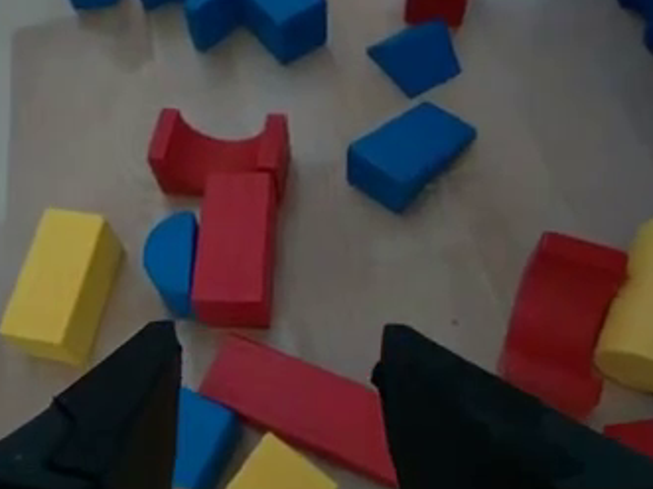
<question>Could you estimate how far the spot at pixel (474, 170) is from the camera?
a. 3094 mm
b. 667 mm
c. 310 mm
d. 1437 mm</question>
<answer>c</answer>
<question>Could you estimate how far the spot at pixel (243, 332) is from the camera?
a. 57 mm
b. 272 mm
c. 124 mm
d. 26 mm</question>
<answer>b</answer>
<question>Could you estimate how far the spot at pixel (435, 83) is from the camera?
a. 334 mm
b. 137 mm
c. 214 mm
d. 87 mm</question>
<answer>a</answer>
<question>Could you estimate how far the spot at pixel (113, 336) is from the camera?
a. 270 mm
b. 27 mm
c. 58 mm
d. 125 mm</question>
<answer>a</answer>
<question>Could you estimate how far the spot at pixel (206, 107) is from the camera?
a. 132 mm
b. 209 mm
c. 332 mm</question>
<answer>c</answer>
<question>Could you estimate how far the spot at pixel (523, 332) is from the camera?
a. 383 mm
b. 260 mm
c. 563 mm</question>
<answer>b</answer>
